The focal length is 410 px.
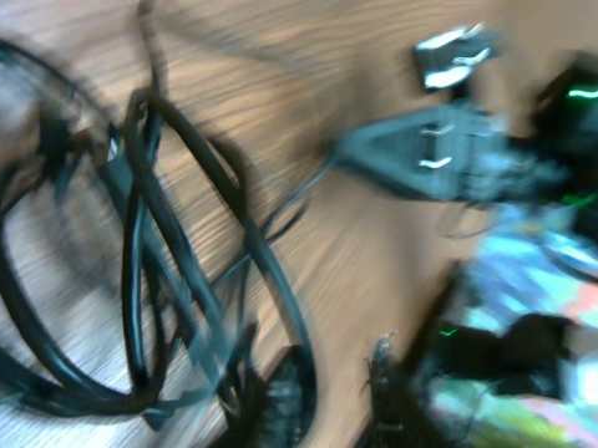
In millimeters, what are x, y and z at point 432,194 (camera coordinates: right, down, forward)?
(92, -20, 271)

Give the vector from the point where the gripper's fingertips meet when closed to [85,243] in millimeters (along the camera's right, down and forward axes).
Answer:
(-108, -25, 105)

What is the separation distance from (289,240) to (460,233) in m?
0.398

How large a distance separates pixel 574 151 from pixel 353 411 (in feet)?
0.985

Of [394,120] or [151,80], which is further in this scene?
[394,120]

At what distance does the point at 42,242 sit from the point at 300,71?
21.0 cm

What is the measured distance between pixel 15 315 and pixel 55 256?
28 millimetres

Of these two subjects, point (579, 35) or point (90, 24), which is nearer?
point (90, 24)

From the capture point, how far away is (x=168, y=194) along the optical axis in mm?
232

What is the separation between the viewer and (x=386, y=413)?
0.228 feet

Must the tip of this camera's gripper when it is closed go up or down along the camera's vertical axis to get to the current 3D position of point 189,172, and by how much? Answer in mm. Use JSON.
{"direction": "up", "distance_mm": 64}

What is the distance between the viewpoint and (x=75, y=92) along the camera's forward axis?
0.636ft

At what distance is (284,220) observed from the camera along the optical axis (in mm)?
304

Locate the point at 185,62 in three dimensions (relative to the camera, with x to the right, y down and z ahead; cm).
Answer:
(-6.4, -9.1, 23.6)

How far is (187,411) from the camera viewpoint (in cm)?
24.4

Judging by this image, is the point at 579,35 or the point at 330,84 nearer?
the point at 330,84

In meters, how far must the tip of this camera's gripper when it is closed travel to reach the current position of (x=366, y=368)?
0.335

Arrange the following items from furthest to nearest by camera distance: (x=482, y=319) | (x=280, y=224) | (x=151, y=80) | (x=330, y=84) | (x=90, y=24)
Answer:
(x=482, y=319) → (x=330, y=84) → (x=280, y=224) → (x=151, y=80) → (x=90, y=24)

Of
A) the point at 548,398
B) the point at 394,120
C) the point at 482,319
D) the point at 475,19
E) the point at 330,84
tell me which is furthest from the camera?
the point at 482,319

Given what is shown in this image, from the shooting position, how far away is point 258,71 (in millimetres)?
279

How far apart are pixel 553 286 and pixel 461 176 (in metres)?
0.906

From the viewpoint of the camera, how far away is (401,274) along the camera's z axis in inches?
18.08

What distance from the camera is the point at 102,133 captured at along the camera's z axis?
203 mm

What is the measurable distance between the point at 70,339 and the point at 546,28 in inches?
33.83

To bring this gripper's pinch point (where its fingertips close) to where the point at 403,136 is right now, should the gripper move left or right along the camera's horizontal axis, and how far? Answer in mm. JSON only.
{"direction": "right", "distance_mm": 62}

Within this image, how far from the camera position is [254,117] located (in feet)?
0.911

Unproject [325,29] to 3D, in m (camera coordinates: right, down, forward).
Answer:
(0.023, -0.161, 0.334)
